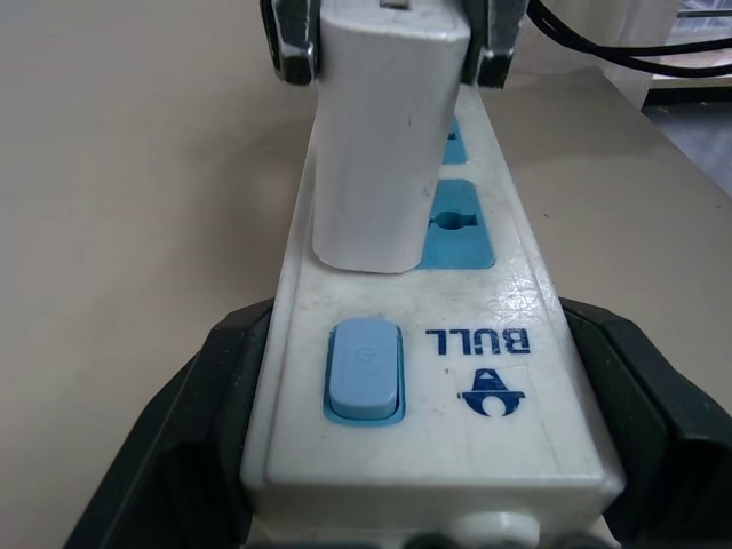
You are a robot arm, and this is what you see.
[request] How far apart, point to point, are the pale blue rocker switch located at 364,368 and the power strip located at 426,344? Give it in cm.
[reply] roughly 1.4 centimeters
[request] How far apart, point to point, are the spot at 392,523 and the white charger located at 383,127? Give it in cm.
[reply] roughly 6.2 centimeters
[request] How far apart, point to point, are the spot at 446,301 and the spot at 177,400? Give it in cm.
[reply] roughly 5.1 centimeters
